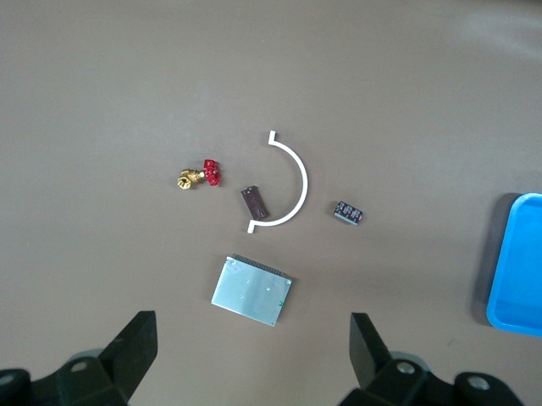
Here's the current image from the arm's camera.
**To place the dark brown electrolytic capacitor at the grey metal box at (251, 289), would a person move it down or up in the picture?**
down

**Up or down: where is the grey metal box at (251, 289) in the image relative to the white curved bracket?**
down

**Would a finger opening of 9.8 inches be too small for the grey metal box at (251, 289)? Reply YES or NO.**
NO.

